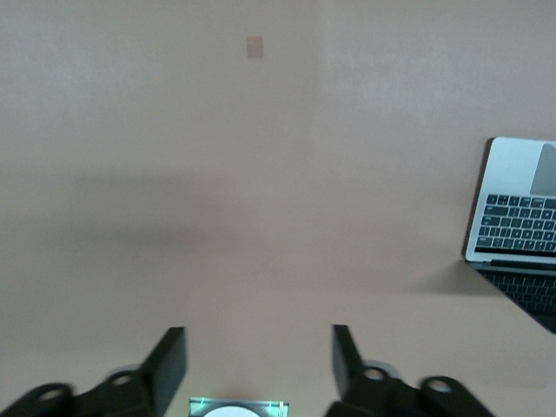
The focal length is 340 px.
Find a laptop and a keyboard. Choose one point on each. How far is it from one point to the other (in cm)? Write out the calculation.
Laptop: pixel (510, 242), depth ≈ 57.3 cm
Keyboard: pixel (518, 223), depth ≈ 56.4 cm
Offset across the image ≈ 3.4 cm
Depth offset = 57.3 - 56.4 = 0.9 cm
Distance = √(offset across the image² + depth offset²) = √(3.4² + 0.9²) = 3.5 cm
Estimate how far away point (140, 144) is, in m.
0.527
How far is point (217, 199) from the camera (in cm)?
55.2
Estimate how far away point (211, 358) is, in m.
0.631
